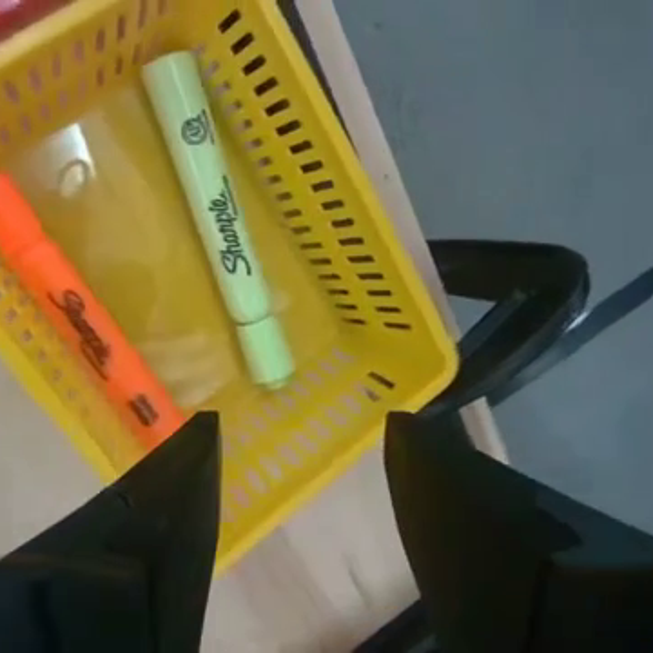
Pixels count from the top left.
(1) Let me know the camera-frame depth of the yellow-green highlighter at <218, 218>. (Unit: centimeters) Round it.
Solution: approximately 20 centimeters
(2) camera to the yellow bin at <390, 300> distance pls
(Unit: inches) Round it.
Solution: approximately 8 inches
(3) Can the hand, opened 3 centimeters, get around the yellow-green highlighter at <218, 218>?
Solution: yes
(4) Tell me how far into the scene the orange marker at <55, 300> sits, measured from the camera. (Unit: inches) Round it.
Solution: approximately 7 inches
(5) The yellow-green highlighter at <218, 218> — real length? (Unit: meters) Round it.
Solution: approximately 0.12 meters
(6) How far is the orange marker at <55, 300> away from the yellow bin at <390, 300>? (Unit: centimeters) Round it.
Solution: approximately 11 centimeters
